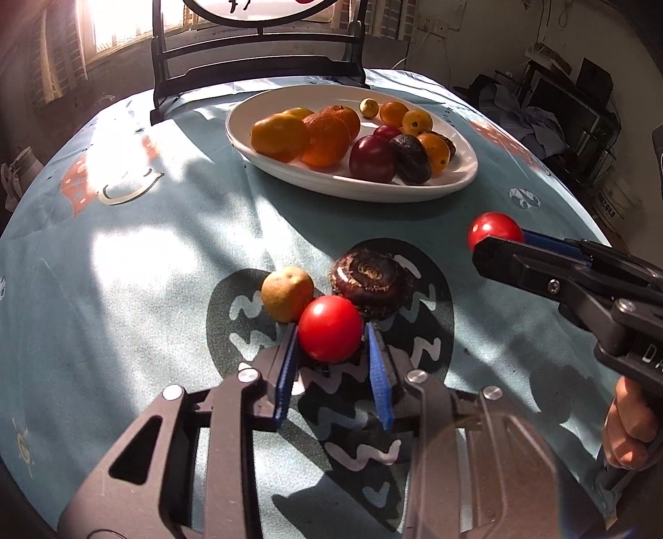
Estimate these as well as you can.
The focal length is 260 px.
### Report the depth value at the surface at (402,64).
Approx. 33.0in.

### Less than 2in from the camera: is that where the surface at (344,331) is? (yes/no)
No.

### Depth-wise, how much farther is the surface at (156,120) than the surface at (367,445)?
Approx. 6.8in.

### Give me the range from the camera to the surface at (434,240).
Approx. 7.0in.

